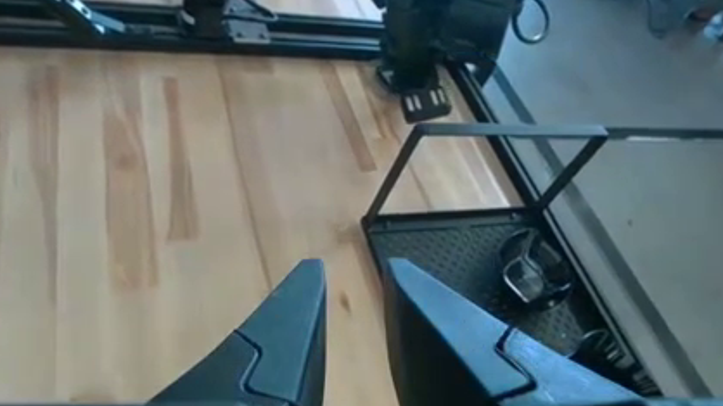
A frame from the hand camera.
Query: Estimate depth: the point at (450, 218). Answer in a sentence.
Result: The point at (450, 218) sits 66.3 cm from the camera.
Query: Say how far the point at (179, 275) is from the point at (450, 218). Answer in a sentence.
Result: The distance separating the point at (179, 275) and the point at (450, 218) is roughly 31.4 cm.
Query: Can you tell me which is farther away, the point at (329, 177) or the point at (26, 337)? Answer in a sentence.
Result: Depth comparison of the point at (329, 177) and the point at (26, 337): the farther is the point at (329, 177).
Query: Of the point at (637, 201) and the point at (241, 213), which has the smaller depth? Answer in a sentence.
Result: In this photo, of the point at (637, 201) and the point at (241, 213), the one closer to the camera is the point at (241, 213).
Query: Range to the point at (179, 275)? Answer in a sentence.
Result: Looking through the camera, the point at (179, 275) is about 51.1 cm away.
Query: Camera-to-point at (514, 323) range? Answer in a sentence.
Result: The z-distance from the camera to the point at (514, 323) is 59.9 cm.
